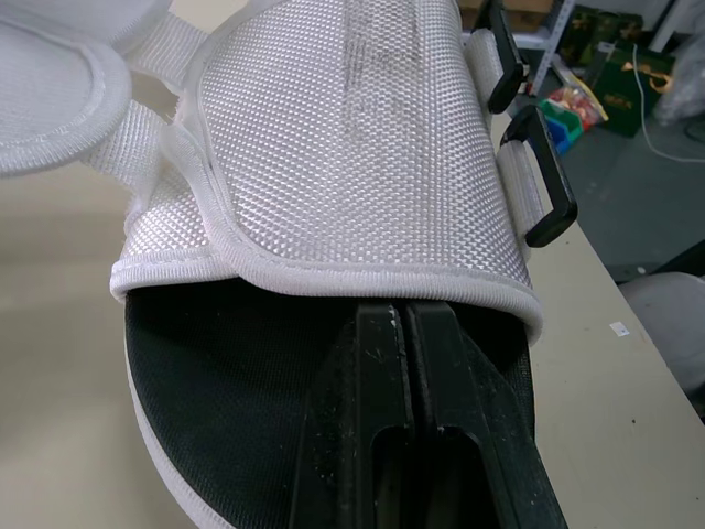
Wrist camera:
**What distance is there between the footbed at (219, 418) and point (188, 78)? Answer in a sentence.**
It's about 0.09 meters.

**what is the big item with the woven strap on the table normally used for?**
wearing on a foot

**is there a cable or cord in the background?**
yes, there's a thin pale cord at the upper right.

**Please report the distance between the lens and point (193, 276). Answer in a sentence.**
It's about 0.10 meters away.

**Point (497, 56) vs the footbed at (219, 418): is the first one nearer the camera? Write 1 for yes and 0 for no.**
0

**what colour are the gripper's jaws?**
black

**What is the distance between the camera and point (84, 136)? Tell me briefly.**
Estimated at 0.09 meters.

